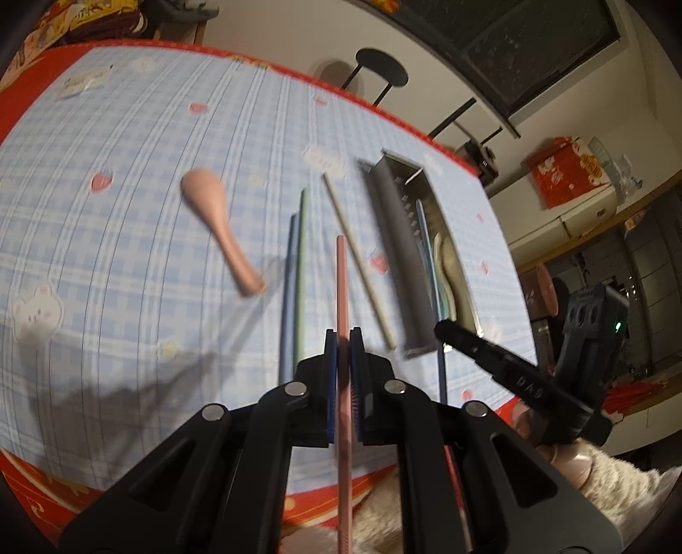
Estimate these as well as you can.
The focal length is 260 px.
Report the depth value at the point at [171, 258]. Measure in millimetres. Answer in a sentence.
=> The camera is separated from the point at [171, 258] by 186 millimetres.
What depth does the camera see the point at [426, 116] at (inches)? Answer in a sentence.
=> Seen from the camera, the point at [426, 116] lies at a depth of 50.6 inches.
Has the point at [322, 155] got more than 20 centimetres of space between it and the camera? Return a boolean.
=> true
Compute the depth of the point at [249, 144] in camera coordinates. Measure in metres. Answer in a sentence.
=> From the lens, the point at [249, 144] is about 0.276 metres away.
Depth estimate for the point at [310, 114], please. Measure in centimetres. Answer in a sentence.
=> The distance between the lens and the point at [310, 114] is 36.4 centimetres.
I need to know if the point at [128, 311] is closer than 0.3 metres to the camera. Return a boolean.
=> true
